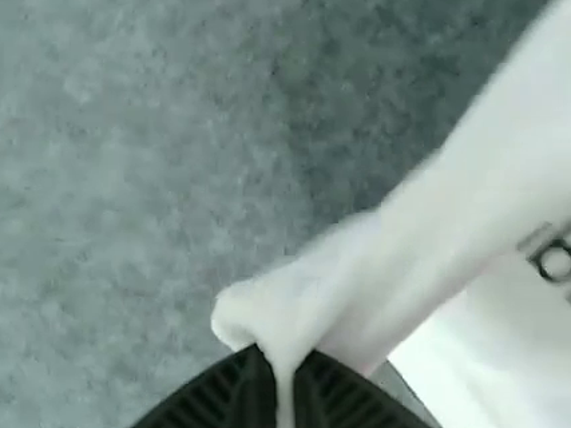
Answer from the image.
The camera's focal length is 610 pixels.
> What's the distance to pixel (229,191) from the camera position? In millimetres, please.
Depth: 182 mm.
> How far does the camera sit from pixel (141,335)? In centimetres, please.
The camera is 19.6 cm from pixel (141,335).
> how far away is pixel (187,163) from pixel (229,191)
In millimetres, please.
It's about 15 mm.
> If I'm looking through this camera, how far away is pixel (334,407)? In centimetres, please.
About 10.9 cm from the camera.
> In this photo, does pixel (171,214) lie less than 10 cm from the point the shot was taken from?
No
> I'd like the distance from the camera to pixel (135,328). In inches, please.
Maybe 7.7 in.
